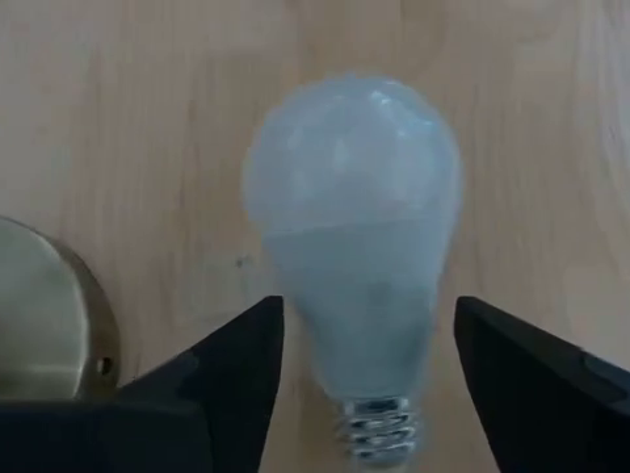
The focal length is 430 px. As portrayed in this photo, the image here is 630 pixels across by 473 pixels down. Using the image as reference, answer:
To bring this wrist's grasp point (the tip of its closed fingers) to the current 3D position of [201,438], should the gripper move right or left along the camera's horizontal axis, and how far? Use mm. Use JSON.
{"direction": "left", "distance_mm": 29}

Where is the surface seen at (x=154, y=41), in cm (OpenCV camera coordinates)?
(-6.7, -8.2, 18.0)

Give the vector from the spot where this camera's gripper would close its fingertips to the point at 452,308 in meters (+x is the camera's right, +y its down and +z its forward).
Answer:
(0.031, 0.004, 0.028)

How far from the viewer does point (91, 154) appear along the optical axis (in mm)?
162

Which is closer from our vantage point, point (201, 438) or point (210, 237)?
point (201, 438)

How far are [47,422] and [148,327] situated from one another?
0.358 feet

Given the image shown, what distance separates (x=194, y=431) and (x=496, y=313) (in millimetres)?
68

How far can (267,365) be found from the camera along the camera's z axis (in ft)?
0.29

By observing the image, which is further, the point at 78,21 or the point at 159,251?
the point at 78,21

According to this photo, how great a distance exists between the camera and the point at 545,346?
0.248ft

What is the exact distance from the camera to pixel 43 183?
159 mm

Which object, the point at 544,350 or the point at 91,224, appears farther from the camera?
the point at 91,224

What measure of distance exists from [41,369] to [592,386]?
134 millimetres

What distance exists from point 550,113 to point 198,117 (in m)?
0.14

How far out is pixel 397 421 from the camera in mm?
115

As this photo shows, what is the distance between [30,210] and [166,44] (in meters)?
0.09

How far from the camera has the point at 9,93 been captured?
174mm

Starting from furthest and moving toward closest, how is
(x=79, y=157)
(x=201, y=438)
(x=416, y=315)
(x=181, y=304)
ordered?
1. (x=79, y=157)
2. (x=181, y=304)
3. (x=416, y=315)
4. (x=201, y=438)

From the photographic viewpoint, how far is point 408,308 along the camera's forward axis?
0.12 m

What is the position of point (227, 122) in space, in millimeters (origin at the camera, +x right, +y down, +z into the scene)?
(-33, -44, 165)

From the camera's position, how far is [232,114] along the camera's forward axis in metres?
0.17

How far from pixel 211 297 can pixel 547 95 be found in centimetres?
14.8

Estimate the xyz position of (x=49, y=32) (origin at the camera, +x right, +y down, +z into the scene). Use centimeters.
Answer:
(-11.3, -8.7, 18.4)

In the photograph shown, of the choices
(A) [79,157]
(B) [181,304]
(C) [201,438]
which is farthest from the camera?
(A) [79,157]

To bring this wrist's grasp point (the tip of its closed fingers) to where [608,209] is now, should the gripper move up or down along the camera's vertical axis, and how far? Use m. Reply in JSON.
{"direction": "up", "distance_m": 0.028}

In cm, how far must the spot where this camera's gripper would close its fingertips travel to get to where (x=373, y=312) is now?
1.0

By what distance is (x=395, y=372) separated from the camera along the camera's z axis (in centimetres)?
11.8
